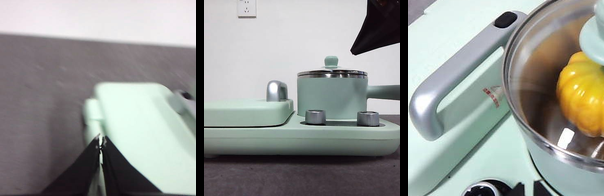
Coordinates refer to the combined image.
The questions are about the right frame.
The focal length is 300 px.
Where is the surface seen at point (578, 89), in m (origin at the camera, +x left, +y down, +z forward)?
(-0.058, -0.007, 0.233)

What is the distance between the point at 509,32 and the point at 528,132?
4.42 inches

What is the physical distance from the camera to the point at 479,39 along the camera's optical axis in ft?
0.854

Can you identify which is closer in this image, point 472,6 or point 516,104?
point 516,104

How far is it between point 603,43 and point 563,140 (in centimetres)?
10.5

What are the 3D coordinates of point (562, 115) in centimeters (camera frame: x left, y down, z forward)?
(-4.9, 1.5, 25.5)

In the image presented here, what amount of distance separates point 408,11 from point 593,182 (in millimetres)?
493

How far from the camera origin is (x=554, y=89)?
0.258 m

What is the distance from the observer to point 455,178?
26.4 centimetres

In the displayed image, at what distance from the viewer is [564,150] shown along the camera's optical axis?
160mm

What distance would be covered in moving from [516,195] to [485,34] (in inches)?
7.16

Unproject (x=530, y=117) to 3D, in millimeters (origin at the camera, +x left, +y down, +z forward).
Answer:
(-18, 15, 221)

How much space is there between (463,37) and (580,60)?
0.450 ft

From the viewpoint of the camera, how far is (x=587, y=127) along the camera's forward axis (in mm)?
237

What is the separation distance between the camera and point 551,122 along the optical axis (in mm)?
251

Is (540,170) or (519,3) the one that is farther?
(519,3)

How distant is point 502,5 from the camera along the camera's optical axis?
34.6cm

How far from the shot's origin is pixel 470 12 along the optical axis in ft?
1.154

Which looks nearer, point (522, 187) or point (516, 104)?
point (522, 187)

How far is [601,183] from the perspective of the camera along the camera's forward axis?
16.8 centimetres

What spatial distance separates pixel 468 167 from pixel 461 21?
167mm

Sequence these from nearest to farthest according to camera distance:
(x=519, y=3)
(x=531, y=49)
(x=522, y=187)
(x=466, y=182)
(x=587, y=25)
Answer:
(x=522, y=187), (x=587, y=25), (x=531, y=49), (x=466, y=182), (x=519, y=3)

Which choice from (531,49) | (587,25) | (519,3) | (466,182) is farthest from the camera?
(519,3)
